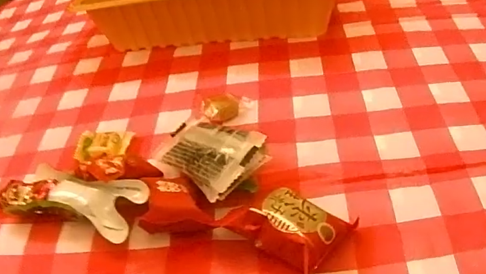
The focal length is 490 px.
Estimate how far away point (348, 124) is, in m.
0.354
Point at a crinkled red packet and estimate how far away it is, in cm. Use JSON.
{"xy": [285, 226], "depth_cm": 25.5}
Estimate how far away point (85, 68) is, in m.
0.450
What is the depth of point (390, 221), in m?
0.286
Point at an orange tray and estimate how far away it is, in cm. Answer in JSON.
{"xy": [198, 5], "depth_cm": 41.2}
